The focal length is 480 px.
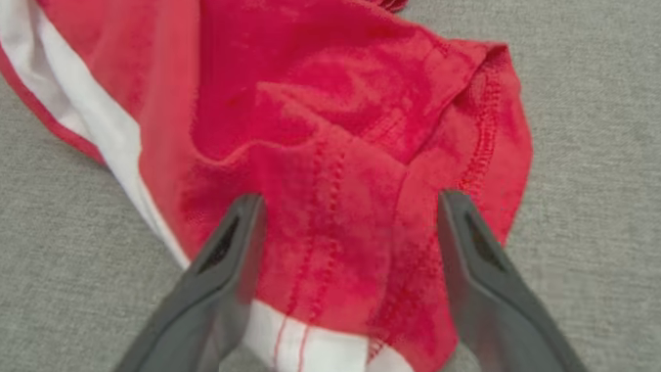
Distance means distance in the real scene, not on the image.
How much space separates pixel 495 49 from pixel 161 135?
0.367ft

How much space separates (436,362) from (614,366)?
0.039 metres

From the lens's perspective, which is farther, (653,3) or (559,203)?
(653,3)

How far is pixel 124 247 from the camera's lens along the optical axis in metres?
0.138

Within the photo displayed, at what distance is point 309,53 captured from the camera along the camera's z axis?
15.9 centimetres

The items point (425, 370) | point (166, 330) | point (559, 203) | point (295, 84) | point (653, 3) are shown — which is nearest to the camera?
point (166, 330)

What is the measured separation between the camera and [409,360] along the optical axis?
108mm

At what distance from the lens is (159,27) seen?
131 millimetres

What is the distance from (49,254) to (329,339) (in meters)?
0.090

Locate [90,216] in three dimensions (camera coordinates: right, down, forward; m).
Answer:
(-0.071, 0.009, 0.146)

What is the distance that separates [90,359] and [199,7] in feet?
0.319

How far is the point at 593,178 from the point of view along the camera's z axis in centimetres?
13.5

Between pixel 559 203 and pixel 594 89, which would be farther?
pixel 594 89

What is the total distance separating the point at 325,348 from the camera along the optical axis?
0.329 feet

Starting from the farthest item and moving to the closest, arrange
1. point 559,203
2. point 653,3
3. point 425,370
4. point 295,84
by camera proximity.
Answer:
1. point 653,3
2. point 295,84
3. point 559,203
4. point 425,370

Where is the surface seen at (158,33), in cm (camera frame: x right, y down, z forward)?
(-4.7, -4.2, 13.1)

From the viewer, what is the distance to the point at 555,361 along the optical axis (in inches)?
2.68

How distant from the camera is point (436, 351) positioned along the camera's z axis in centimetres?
11.0

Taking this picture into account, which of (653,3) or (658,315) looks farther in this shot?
(653,3)

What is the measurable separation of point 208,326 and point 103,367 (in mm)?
60

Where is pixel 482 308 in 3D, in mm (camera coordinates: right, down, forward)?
(25, 20, 81)

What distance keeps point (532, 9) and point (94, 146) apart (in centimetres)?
17.3

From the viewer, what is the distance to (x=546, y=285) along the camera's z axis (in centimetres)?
11.8
